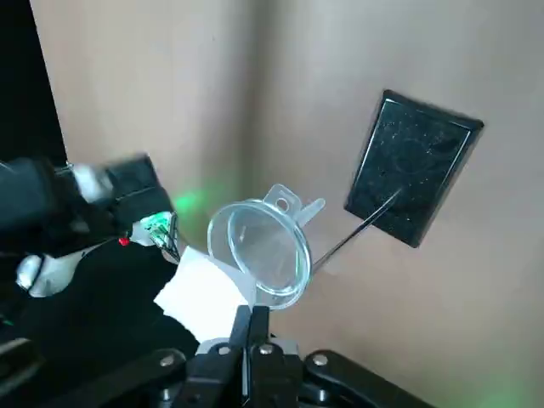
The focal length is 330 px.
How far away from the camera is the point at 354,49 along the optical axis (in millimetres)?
473

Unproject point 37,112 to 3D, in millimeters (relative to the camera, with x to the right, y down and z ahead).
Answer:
(-929, -367, 1289)

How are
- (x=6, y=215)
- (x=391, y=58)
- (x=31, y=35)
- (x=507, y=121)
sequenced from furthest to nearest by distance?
(x=31, y=35)
(x=391, y=58)
(x=507, y=121)
(x=6, y=215)

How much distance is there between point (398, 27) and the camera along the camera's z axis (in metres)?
0.428

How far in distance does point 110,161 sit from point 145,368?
3.820 feet

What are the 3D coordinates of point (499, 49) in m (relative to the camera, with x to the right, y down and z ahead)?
(0.257, -0.177, 0.371)

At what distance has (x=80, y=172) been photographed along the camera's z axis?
0.266 metres

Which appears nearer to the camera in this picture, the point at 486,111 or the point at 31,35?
the point at 486,111

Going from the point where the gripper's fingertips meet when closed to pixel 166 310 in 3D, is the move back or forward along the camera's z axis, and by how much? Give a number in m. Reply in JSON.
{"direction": "forward", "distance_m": 0.025}

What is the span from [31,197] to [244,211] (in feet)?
0.491

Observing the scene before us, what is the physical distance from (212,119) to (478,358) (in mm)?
662

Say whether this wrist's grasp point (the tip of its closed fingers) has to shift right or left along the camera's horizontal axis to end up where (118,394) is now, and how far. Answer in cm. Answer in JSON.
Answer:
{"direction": "left", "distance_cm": 3.2}

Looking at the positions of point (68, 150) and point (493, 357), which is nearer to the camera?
point (493, 357)

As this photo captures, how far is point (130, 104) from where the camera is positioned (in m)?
0.910

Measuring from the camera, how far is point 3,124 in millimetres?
1231

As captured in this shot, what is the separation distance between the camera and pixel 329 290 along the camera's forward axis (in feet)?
2.234

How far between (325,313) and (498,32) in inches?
22.38

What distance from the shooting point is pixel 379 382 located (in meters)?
0.091

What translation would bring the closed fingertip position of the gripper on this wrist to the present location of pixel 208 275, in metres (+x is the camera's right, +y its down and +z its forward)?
(-0.026, -0.017, 0.021)

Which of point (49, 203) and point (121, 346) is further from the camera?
point (121, 346)

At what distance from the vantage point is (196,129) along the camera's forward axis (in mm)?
764

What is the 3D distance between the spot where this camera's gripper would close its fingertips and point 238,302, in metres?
0.013

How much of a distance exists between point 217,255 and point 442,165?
326 millimetres

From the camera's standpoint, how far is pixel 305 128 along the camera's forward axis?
57.4cm

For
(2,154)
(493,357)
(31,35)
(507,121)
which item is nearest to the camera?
(507,121)

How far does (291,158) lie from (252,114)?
0.118 meters

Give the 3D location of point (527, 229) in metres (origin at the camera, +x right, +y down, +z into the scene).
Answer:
(0.325, 0.030, 0.417)
